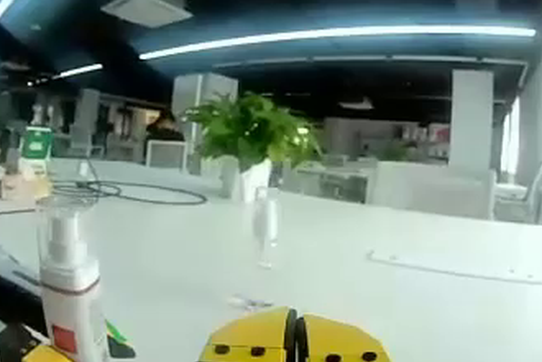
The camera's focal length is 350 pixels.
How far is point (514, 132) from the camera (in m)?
4.702
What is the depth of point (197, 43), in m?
4.561
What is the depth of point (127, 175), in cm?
124.4
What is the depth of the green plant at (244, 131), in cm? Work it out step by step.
Physical span ≈ 29.9 cm
Opposite edges: (203, 136), (307, 124)
Span in pixels = √((307 - 203)² + (136 - 124)²) = 105 px
Depth = focal length · physical span / span in pixels = 350 · 29.9 / 105 = 99.7 cm
